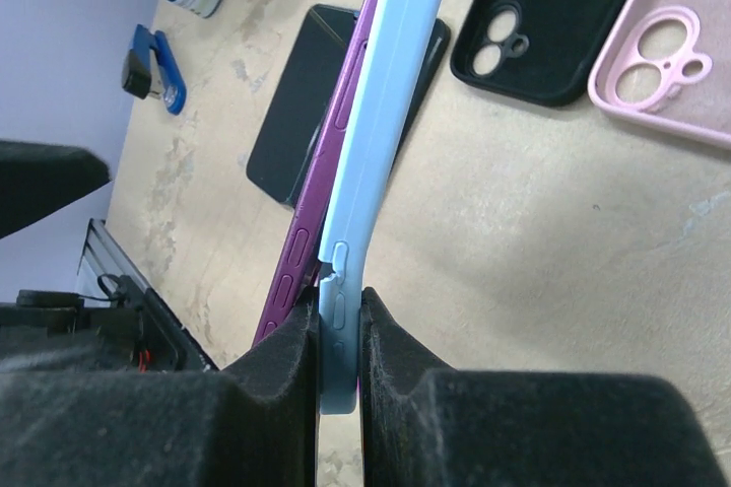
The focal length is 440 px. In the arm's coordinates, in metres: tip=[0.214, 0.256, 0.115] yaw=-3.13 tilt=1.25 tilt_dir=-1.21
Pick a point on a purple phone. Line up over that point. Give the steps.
Purple phone: pixel (296, 266)
Spot straight below the gripper: (490, 310)
Gap right in the picture ≈ 0.017 m (measured in the arm's xy plane; from this camera angle, the point appears left of the landing spot)
Gap up in the picture ≈ 0.004 m
Picture right, in the arm's axes = (cos(yaw), sin(yaw)) = (cos(-3.13), sin(-3.13)) = (-1.000, -0.012)
Picture up, in the arm's axes = (-sin(yaw), cos(yaw)) = (0.012, -1.000)
Move = gap right × picture right + gap up × picture up = 0.017 × (-1.000, -0.012) + 0.004 × (0.012, -1.000) = (-0.017, -0.004) m
Goal = tip + move = (0.214, 0.256) + (-0.017, -0.004) = (0.197, 0.252) m
Distance to move = √((-0.017)² + (-0.004)²) = 0.017 m
Lined up before moving (within 0.02 m)? 0.017 < 0.02, so yes
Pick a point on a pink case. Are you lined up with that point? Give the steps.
Pink case: pixel (706, 107)
Spot straight below the gripper: (490, 310)
Gap right in the picture ≈ 0.095 m
Gap up in the picture ≈ 0.070 m
Picture right, in the arm's axes = (cos(yaw), sin(yaw)) = (cos(-3.13), sin(-3.13)) = (-1.000, -0.012)
Picture up, in the arm's axes = (-sin(yaw), cos(yaw)) = (0.012, -1.000)
Move = gap right × picture right + gap up × picture up = 0.095 × (-1.000, -0.012) + 0.070 × (0.012, -1.000) = (-0.094, -0.071) m
Goal = tip + move = (0.214, 0.256) + (-0.094, -0.071) = (0.120, 0.185) m
Distance to move = √((-0.094)² + (-0.071)²) = 0.118 m
Lined up (within 0.02 m)? 0.118 ≥ 0.02, so no
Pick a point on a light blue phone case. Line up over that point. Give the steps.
Light blue phone case: pixel (404, 19)
Spot straight below the gripper: (490, 310)
Gap right in the picture ≈ 0.063 m (measured in the arm's xy plane; from this camera angle, the point appears left of the landing spot)
Gap up in the picture ≈ 0.046 m
Picture right, in the arm's axes = (cos(yaw), sin(yaw)) = (cos(-3.13), sin(-3.13)) = (-1.000, -0.012)
Picture up, in the arm's axes = (-sin(yaw), cos(yaw)) = (0.012, -1.000)
Move = gap right × picture right + gap up × picture up = 0.063 × (-1.000, -0.012) + 0.046 × (0.012, -1.000) = (-0.062, -0.047) m
Goal = tip + move = (0.214, 0.256) + (-0.062, -0.047) = (0.152, 0.209) m
Distance to move = √((-0.062)² + (-0.047)²) = 0.078 m
Lined up before moving (within 0.02 m)? 0.078 ≥ 0.02, so no
